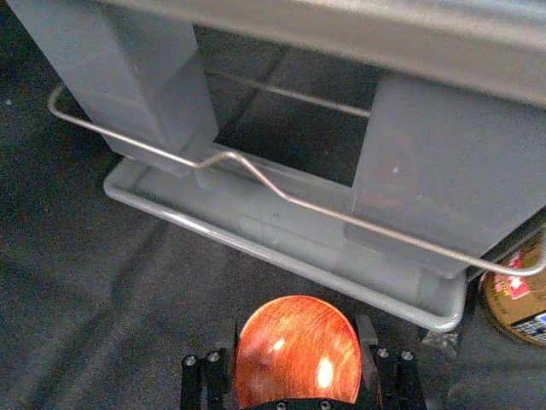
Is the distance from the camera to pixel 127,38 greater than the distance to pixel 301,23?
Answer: yes
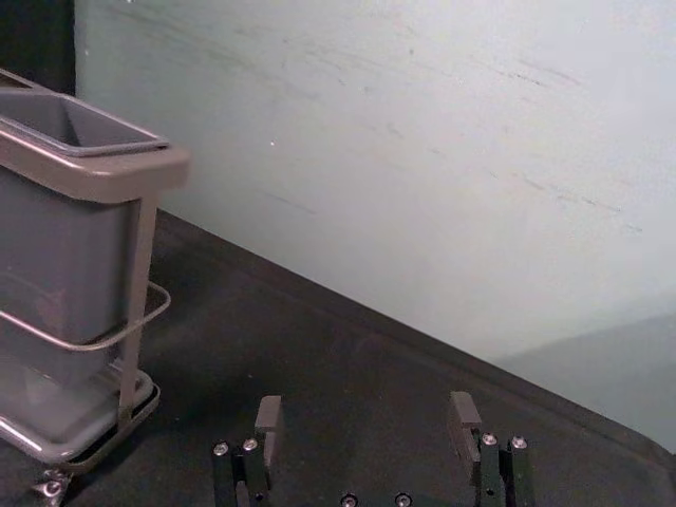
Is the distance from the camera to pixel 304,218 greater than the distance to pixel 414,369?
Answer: yes
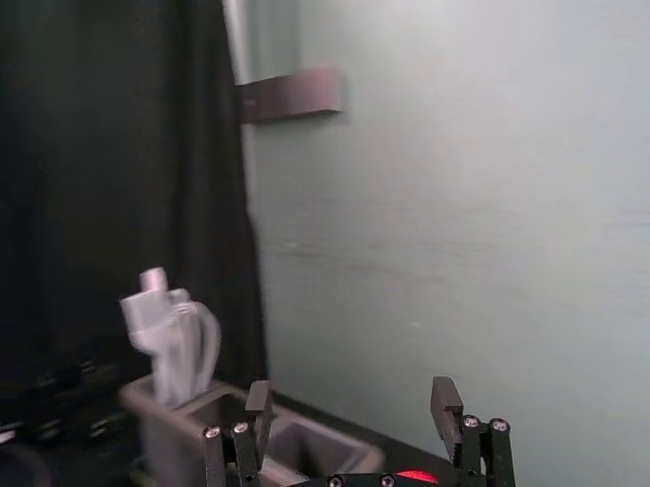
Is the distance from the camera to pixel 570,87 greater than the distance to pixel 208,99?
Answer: no
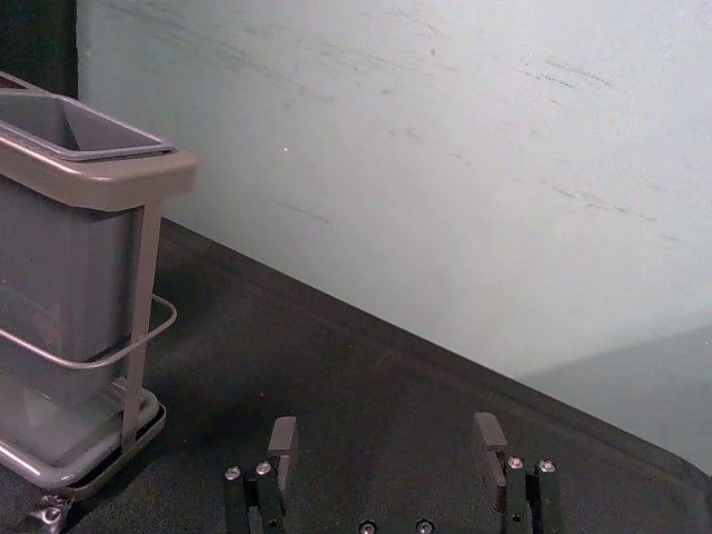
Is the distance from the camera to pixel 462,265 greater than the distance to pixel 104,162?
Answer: yes
